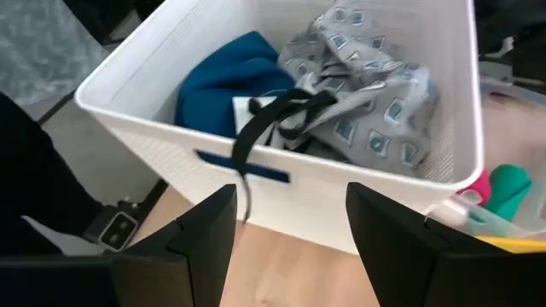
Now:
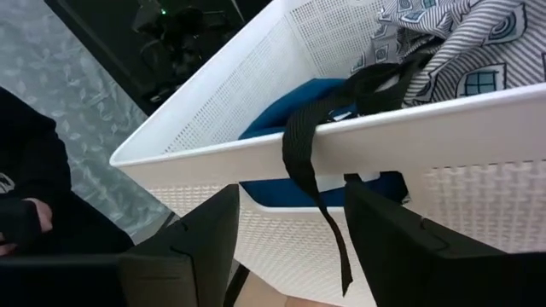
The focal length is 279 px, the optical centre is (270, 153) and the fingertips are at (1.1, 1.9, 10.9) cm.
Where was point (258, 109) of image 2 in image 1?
[201, 53]
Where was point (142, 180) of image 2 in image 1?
[105, 121]
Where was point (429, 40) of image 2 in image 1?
[337, 74]
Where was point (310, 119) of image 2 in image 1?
[250, 140]
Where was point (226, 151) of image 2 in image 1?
[193, 137]
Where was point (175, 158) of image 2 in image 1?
[147, 125]
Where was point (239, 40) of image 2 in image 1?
out of view
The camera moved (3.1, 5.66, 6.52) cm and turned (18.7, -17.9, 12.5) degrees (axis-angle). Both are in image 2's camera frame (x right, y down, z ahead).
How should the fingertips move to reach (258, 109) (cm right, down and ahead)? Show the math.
Match in image 1: (201, 53)
Lens distortion: small
Corrected for the turn = (201, 53) rotated by (-18.7, 17.9, -12.5) degrees = (282, 156)
Shift in y = 156 - 109 = 47 px
Pixels from centre = 156 - 153 = 3 px
Depth = (focal length * move down - pixels from centre * move ahead) / shift = (279 * 5.66 - 3 * 6.52) / 47 = (1579.14 - 19.56) / 47 = 1559.58 / 47 = 33.2 cm
Right of the camera = (x - centre x) * depth / focal length = (258 - 270) * 33.2 / 279 = -1.4 cm
Down from the camera = (y - centre y) * depth / focal length = (109 - 153) * 33.2 / 279 = -5.2 cm
Offset = (right, down, depth) - fingertips = (-1.4, -5.2, 33.2) - (1.1, 1.9, 10.9) = (-2.5, -7.1, 22.3) cm
Would the fingertips close on that exact spot? no
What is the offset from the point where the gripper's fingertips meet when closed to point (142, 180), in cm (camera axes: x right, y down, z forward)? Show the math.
Match in image 1: (105, 121)
Lens distortion: small
Corrected for the turn = (105, 121) rotated by (-18.7, 17.9, -12.5) degrees = (211, 236)
Shift in x = 211 - 142 = 69 px
Pixels from centre = 211 - 270 = -59 px
Depth = (focal length * move right - pixels from centre * move ahead) / shift = (279 * 3.1 - (-59) * 6.52) / 69 = (864.9 - (-384.68)) / 69 = 1249.58 / 69 = 18.1 cm
Right of the camera = (x - centre x) * depth / focal length = (142 - 270) * 18.1 / 279 = -8.3 cm
Down from the camera = (y - centre y) * depth / focal length = (180 - 153) * 18.1 / 279 = 1.8 cm
Offset = (right, down, depth) - fingertips = (-8.3, 1.8, 18.1) - (1.1, 1.9, 10.9) = (-9.4, -0.1, 7.2) cm
Would the fingertips close on that exact spot? no
